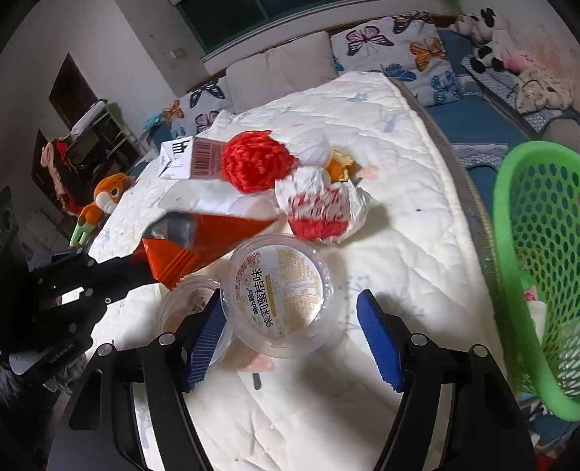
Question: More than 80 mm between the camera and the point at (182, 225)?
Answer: yes

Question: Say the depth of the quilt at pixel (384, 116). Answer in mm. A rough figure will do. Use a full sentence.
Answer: Along the camera's viewing axis, the quilt at pixel (384, 116) is 255 mm out.

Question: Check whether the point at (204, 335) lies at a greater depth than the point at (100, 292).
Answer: no

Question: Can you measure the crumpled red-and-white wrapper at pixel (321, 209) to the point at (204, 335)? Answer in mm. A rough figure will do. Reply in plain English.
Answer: Straight-line distance, the crumpled red-and-white wrapper at pixel (321, 209) to the point at (204, 335): 94 mm.

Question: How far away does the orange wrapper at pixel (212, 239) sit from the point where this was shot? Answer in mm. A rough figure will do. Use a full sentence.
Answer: The orange wrapper at pixel (212, 239) sits 125 mm from the camera.

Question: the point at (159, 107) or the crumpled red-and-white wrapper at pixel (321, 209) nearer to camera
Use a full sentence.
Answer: Between the point at (159, 107) and the crumpled red-and-white wrapper at pixel (321, 209), the one that comes first in depth is the crumpled red-and-white wrapper at pixel (321, 209).

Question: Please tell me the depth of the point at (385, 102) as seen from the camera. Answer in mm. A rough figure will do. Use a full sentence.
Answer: The camera depth at the point at (385, 102) is 281 mm.

